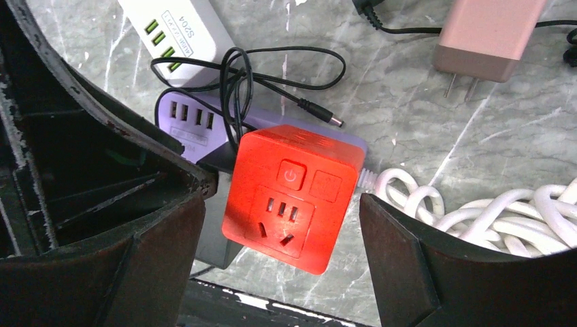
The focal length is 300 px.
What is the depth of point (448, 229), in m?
0.18
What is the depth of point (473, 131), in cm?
19.3
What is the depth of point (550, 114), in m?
0.18
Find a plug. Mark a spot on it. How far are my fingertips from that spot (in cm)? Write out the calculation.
Where the fingertips would meet: pixel (282, 199), depth ≈ 14.9 cm
Plug: pixel (295, 175), depth ≈ 13.8 cm
Ahead = object depth − fingertip depth = 13.8 − 14.9 = -1.1 cm
Right of the fingertips ≈ 0.7 cm
Down from the fingertips ≈ -1.2 cm
Distance = √(ahead² + right² + down²) = √((-1.1)² + 0.7² + (-1.2)²) = 1.8 cm
